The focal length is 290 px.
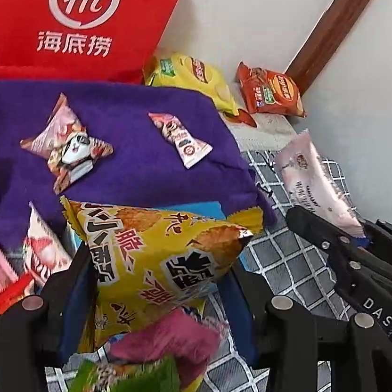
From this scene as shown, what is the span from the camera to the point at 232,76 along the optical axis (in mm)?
634

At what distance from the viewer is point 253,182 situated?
1.238 ft

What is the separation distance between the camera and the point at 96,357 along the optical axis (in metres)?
0.211

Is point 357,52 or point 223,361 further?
point 357,52

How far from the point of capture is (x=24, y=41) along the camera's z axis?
0.875 feet

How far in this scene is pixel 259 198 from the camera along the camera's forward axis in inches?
14.67

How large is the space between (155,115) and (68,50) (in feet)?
0.507

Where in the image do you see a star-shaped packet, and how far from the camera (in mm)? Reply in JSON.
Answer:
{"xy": [67, 143], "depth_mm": 272}

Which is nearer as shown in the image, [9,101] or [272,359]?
[272,359]

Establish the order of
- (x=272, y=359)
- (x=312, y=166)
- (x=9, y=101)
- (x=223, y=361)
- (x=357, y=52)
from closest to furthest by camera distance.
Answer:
(x=272, y=359), (x=312, y=166), (x=223, y=361), (x=9, y=101), (x=357, y=52)

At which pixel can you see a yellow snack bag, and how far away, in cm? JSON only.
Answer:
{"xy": [157, 252], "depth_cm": 8.7}

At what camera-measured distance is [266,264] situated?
0.360 m

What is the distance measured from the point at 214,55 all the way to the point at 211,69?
0.230 feet

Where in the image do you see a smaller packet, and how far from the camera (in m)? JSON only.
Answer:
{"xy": [180, 139], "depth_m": 0.367}

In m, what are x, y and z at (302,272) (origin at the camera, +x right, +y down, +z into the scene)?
(0.149, 0.106, 0.376)

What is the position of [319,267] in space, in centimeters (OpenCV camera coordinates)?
(18.3, 10.6, 39.2)

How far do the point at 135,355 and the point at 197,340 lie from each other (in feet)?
0.155

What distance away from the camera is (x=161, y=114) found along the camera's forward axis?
0.406 meters

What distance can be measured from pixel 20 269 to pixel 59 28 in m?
0.273

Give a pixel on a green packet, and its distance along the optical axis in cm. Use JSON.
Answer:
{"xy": [124, 389], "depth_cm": 16.0}

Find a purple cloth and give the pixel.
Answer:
(119, 145)

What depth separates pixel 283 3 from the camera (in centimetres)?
50.3
